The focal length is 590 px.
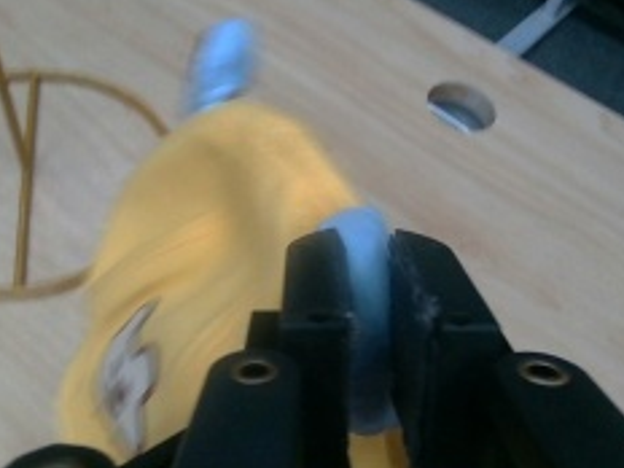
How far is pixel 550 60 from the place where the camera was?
1.532 meters

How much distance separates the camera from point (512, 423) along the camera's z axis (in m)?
0.065

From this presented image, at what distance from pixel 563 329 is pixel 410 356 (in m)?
0.265

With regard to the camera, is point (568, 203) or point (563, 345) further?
point (568, 203)

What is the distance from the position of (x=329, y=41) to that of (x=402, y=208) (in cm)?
15.5

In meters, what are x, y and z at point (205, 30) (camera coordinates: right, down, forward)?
(-0.074, -0.142, 0.414)

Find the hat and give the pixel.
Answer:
(208, 243)

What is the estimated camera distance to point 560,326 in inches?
12.54

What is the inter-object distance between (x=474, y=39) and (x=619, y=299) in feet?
0.770

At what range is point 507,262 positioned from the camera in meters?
0.339

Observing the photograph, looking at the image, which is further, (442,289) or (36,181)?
(36,181)

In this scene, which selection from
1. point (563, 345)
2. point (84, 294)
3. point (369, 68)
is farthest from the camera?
point (369, 68)

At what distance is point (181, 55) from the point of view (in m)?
0.396

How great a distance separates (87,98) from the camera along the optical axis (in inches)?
14.13

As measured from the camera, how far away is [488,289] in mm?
325

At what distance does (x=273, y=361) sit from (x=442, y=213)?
29.2 centimetres

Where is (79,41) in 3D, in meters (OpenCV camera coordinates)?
(-0.153, -0.127, 0.386)

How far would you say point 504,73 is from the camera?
1.457 feet
